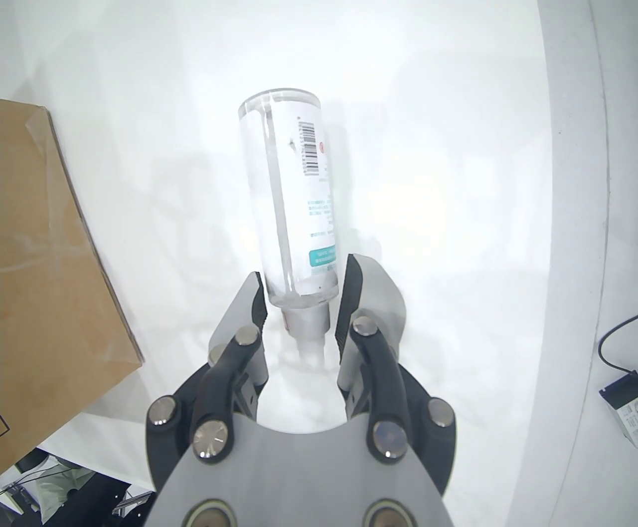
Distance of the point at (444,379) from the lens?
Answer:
Looking through the camera, the point at (444,379) is about 15.2 centimeters away.
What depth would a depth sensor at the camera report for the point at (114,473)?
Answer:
The depth of the point at (114,473) is 32.3 centimeters.
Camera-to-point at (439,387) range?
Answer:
From the viewpoint of this photo, the point at (439,387) is 15.4 centimeters away.
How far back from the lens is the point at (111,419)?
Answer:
The range from the camera to the point at (111,419) is 27.6 centimeters.
